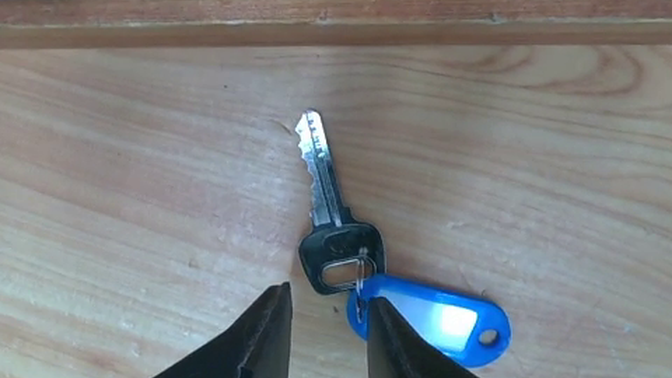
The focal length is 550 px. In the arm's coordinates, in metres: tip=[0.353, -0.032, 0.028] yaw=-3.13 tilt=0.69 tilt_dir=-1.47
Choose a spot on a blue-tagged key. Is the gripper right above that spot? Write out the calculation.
Blue-tagged key: at (339, 263)
Going straight down, the gripper lands at: (328, 293)
Offset right in the picture ≈ 0.003 m
Offset up in the picture ≈ 0.010 m
Picture right, in the arm's axes = (cos(yaw), sin(yaw)) = (cos(-3.13), sin(-3.13)) = (-1.000, -0.012)
Picture up, in the arm's axes = (-sin(yaw), cos(yaw)) = (0.012, -1.000)
Move = offset right * picture right + offset up * picture up = 0.003 * (-1.000, -0.012) + 0.010 * (0.012, -1.000) = (-0.003, -0.010) m
Target = tip + move = (0.353, -0.032) + (-0.003, -0.010) = (0.350, -0.042) m
Length of the move = sqrt((-0.003)^2 + (-0.010)^2) = 0.010 m
Lined up (within 0.02 m)? 0.010 < 0.02, so yes
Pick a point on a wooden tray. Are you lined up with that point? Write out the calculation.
Wooden tray: at (319, 11)
Going straight down, the gripper lands at: (328, 293)
Offset right in the picture ≈ 0.001 m
Offset up in the picture ≈ 0.068 m
Picture right, in the arm's axes = (cos(yaw), sin(yaw)) = (cos(-3.13), sin(-3.13)) = (-1.000, -0.012)
Picture up, in the arm's axes = (-sin(yaw), cos(yaw)) = (0.012, -1.000)
Move = offset right * picture right + offset up * picture up = 0.001 * (-1.000, -0.012) + 0.068 * (0.012, -1.000) = (0.000, -0.068) m
Target = tip + move = (0.353, -0.032) + (0.000, -0.068) = (0.353, -0.100) m
Length of the move = sqrt(0.000^2 + (-0.068)^2) = 0.068 m
Lined up (within 0.02 m)? 0.068 >= 0.02, so no
